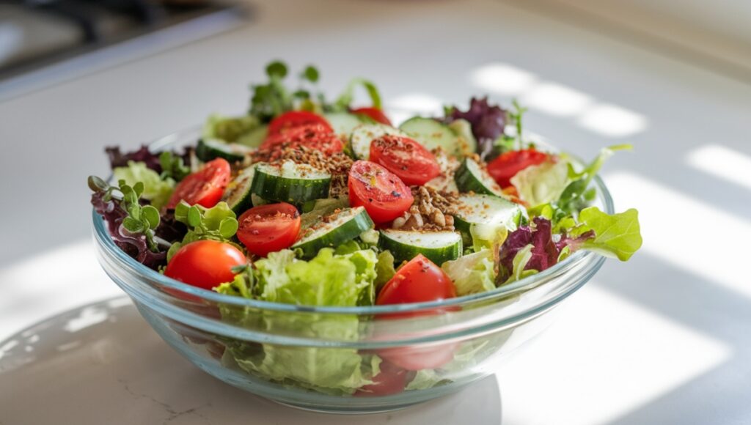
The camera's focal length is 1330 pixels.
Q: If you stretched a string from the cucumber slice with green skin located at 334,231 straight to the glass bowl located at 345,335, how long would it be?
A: 64 millimetres
